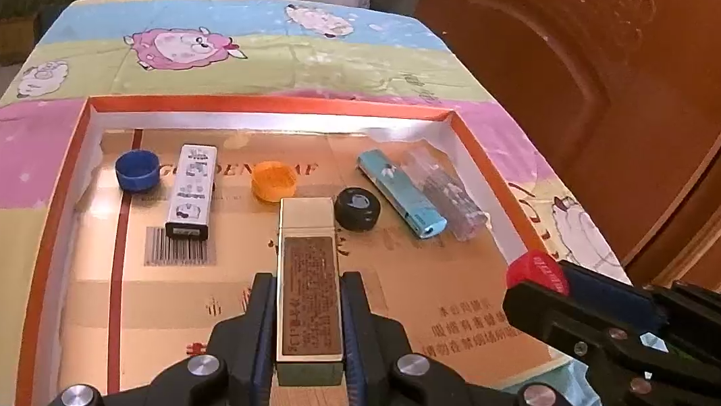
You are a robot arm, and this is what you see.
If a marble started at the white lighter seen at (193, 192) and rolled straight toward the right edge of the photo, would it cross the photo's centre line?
yes
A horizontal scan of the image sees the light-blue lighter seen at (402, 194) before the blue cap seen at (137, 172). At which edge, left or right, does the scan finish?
left
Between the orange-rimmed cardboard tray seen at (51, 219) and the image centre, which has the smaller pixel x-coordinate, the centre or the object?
the object
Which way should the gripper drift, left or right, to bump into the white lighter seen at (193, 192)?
left
